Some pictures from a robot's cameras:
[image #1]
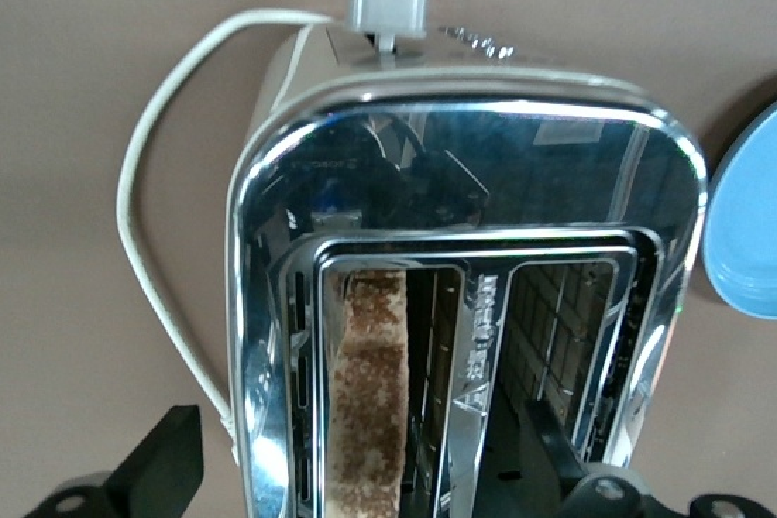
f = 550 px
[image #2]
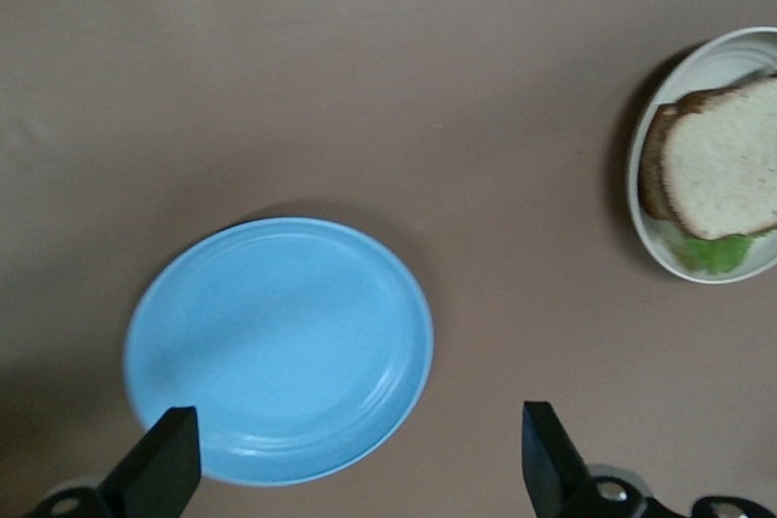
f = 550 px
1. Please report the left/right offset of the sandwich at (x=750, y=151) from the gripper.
0.263 m to the right.
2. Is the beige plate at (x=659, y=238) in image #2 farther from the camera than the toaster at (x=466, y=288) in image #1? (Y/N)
Y.
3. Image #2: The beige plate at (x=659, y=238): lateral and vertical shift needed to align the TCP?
0.216 m to the right, 0.016 m up.
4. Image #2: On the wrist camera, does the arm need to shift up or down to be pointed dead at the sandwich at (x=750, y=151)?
Up.
